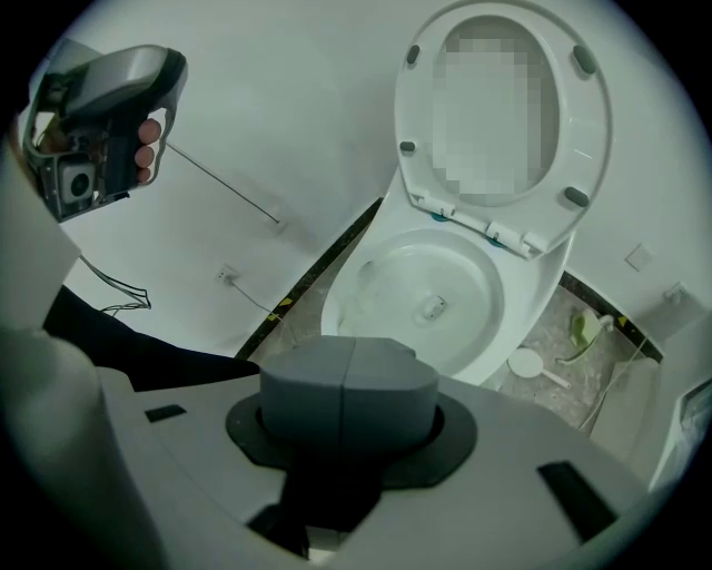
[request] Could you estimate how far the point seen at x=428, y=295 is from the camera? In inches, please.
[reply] 20.2 inches
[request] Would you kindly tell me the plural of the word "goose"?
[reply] Geese
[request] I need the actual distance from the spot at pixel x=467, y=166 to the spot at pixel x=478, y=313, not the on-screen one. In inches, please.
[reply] 12.0 inches
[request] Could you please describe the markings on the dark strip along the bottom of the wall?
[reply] Yellow patches
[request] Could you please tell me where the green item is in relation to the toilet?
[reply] On the floor, to its right
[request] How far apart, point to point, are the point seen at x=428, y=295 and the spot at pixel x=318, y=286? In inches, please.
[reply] 23.9 inches
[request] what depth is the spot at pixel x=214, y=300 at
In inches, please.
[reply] 24.3 inches
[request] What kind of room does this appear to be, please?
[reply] A bathroom
